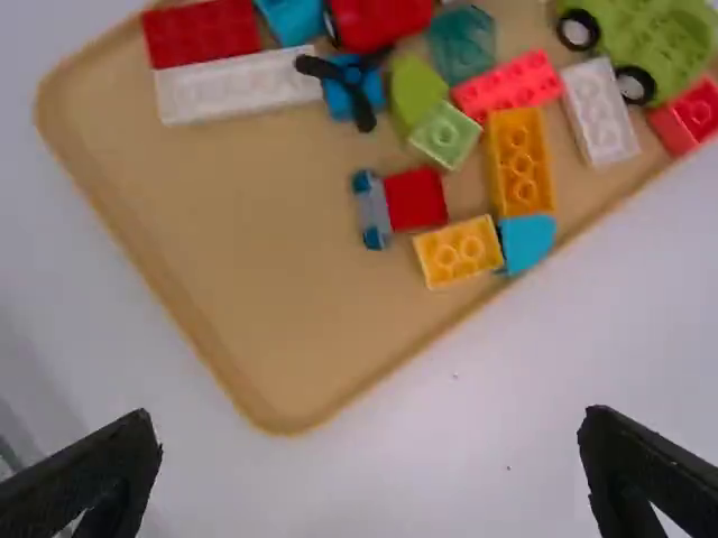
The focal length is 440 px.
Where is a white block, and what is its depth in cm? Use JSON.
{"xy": [600, 112], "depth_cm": 27.5}
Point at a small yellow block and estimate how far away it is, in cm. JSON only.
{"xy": [457, 253], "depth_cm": 26.0}
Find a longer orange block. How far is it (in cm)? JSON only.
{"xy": [519, 163], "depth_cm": 26.4}
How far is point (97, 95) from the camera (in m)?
0.271
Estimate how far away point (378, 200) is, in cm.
26.2
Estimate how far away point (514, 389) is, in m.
0.289
